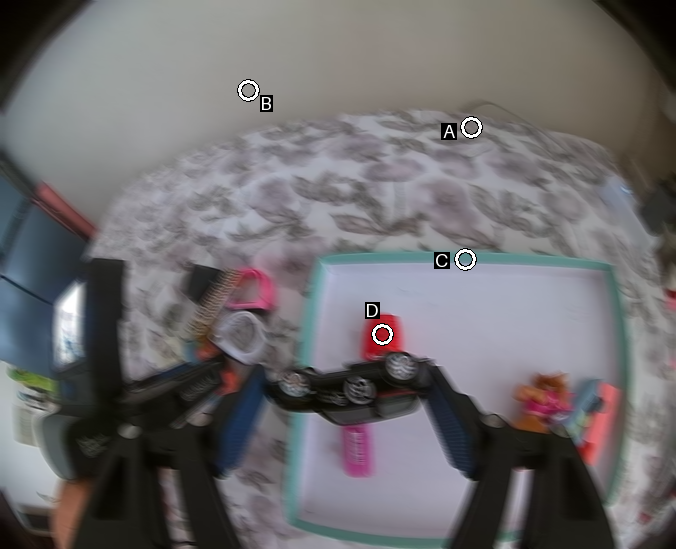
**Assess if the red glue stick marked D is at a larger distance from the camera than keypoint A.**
Nope

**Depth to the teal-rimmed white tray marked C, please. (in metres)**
0.194

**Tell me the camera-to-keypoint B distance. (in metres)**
0.338

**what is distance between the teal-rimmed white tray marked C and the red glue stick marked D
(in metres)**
0.092

